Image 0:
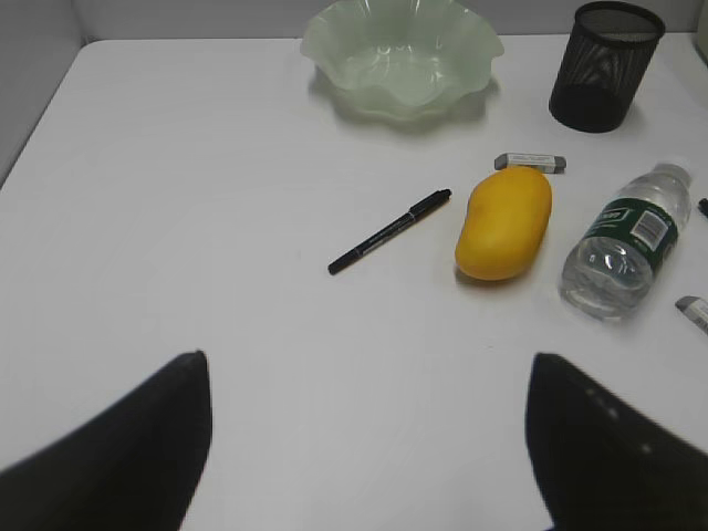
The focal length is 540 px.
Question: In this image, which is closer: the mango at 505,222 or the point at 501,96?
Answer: mango at 505,222

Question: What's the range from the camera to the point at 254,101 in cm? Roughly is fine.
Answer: 60

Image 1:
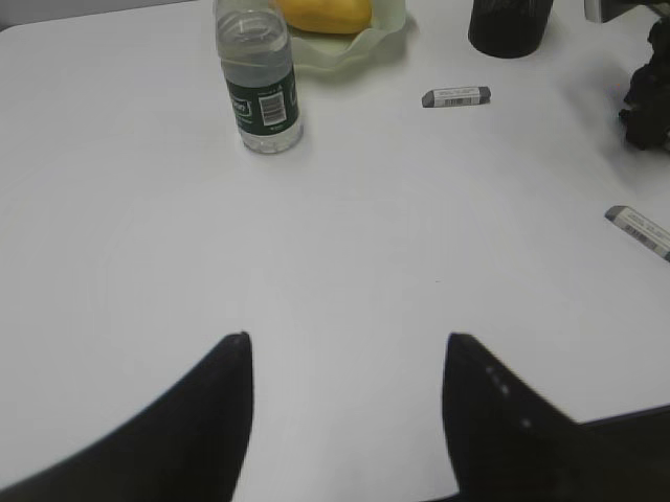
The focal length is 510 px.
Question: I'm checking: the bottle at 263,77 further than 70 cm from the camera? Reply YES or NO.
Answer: NO

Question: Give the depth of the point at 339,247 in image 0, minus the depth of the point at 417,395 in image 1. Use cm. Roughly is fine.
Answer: 12

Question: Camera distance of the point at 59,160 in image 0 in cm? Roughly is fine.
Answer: 53

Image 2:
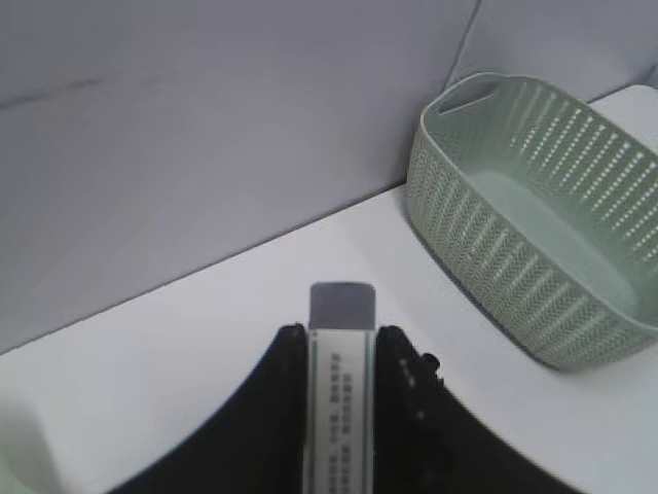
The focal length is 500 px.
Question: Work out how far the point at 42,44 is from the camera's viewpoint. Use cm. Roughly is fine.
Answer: 19

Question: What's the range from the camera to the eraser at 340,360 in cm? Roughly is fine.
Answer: 10

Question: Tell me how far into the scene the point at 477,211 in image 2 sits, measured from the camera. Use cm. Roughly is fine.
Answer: 31

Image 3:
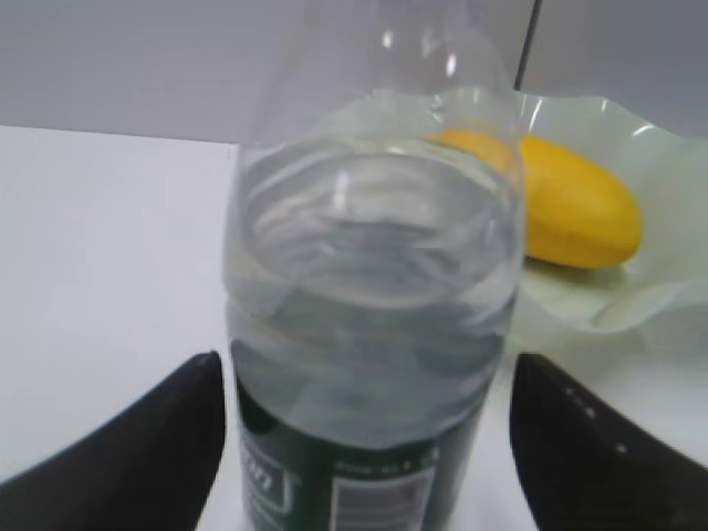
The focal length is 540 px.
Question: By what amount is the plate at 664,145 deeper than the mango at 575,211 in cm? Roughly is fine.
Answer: 5

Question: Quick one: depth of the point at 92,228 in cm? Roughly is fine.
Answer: 29

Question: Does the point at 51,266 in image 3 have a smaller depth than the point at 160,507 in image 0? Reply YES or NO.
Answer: NO

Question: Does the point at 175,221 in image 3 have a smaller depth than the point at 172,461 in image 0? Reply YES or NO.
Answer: NO

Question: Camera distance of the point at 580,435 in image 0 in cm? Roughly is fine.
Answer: 9

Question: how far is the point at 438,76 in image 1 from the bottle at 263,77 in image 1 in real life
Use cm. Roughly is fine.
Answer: 21

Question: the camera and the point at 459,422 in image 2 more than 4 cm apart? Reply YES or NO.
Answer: YES

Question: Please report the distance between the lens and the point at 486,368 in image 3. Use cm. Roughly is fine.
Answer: 22

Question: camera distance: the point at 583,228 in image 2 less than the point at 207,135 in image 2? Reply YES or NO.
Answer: NO

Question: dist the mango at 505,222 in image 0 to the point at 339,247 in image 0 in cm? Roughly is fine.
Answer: 14

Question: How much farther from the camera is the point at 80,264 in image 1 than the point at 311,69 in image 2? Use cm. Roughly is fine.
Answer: 14

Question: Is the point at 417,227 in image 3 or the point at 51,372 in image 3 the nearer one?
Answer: point at 51,372 in image 3

